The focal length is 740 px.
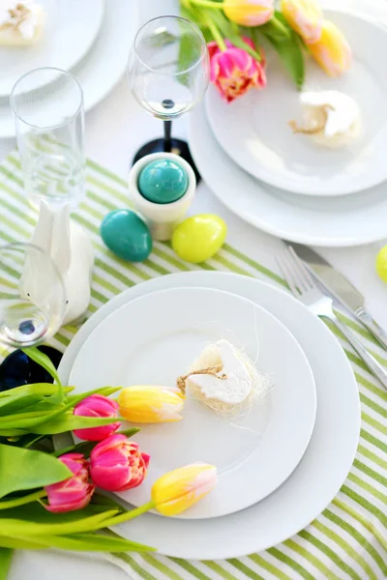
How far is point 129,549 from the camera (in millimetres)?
734

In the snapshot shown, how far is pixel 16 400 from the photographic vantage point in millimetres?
771

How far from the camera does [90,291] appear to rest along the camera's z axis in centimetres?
96

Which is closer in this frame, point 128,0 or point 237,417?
point 237,417

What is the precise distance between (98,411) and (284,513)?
231 millimetres

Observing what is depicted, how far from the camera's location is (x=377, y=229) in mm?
990

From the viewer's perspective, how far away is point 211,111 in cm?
106

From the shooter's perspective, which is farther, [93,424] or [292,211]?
[292,211]

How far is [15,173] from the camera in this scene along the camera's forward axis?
1.04m

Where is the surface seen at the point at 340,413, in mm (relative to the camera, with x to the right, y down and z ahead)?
(169, 142, 856)

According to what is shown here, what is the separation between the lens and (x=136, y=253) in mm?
964

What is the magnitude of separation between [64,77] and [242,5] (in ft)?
0.89

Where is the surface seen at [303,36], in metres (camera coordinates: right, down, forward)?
(0.16, -0.36, 1.07)

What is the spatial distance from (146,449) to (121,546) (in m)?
0.12

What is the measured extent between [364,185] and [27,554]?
2.05ft

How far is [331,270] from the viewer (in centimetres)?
98

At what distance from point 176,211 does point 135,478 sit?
1.16 ft

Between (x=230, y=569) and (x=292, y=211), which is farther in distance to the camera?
(x=292, y=211)

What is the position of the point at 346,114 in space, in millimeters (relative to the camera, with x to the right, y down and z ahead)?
(211, -242, 1023)

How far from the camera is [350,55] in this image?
42.6 inches

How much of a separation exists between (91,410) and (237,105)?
0.52m
